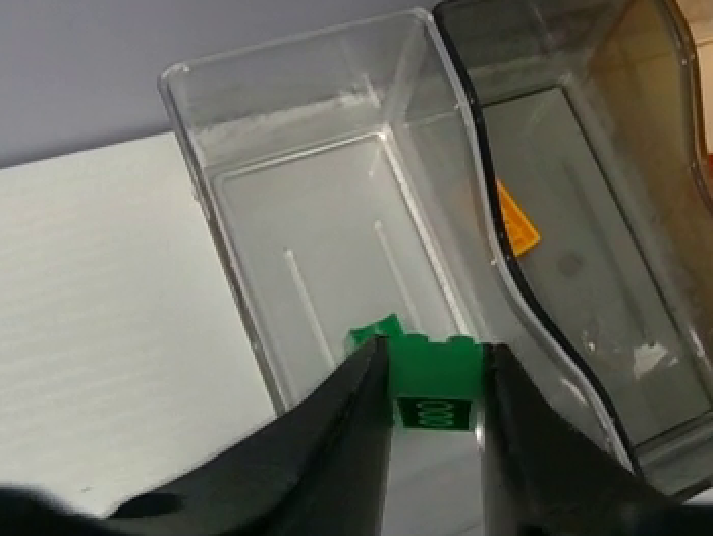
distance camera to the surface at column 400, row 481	26 cm
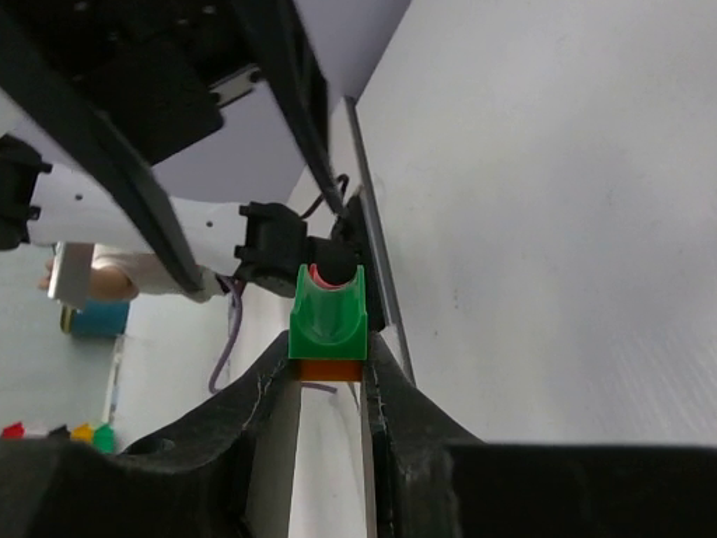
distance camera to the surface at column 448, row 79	55 cm
